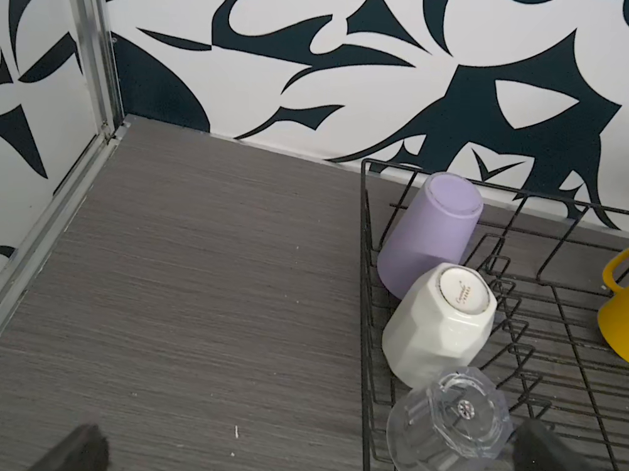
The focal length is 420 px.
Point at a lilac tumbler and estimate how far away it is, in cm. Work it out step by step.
Location: (429, 238)
Opposite edges: (392, 294), (470, 183)
Size in pixels = sqrt((470 - 392)^2 + (294 - 183)^2) = 136 px
Real size: about 14.1 cm
Depth = focal length * real size / size in pixels = 420 * 14.1 / 136 = 43.5 cm
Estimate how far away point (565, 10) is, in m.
0.50
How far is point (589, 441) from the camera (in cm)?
44.2
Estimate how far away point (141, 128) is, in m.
0.61
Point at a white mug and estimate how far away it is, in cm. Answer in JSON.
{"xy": [437, 330], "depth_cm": 35.1}
